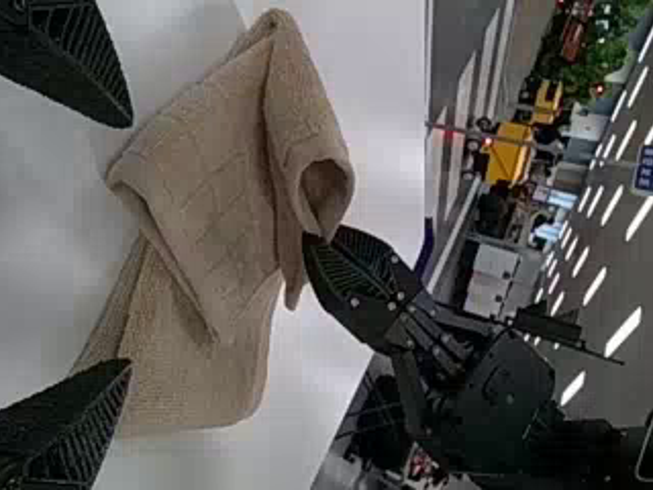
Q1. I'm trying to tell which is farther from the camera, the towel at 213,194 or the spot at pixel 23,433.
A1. towel at 213,194

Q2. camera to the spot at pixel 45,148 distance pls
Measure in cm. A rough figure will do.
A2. 18

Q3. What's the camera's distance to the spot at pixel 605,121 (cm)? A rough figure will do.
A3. 781

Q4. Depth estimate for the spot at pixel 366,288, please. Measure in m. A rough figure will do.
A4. 0.28

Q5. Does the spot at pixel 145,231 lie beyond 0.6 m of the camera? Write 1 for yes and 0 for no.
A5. 0

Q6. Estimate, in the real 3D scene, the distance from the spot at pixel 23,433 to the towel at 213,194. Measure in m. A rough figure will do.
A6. 0.17

